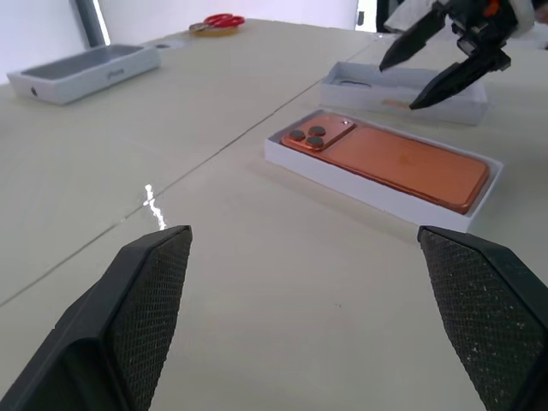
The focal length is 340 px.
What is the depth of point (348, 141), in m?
0.30
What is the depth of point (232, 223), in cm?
24.7
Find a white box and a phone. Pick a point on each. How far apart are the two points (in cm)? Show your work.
White box: at (412, 209), depth ≈ 23.7 cm
Phone: at (443, 177), depth ≈ 25.1 cm
Gap in the image plane ≈ 3.8 cm
Depth gap = 25.1 − 23.7 = 1.4 cm
Straight-line distance = √(gap in the image plane² + depth gap²) = √(3.8² + 1.4²) = 4.0 cm
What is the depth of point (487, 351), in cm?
7.0
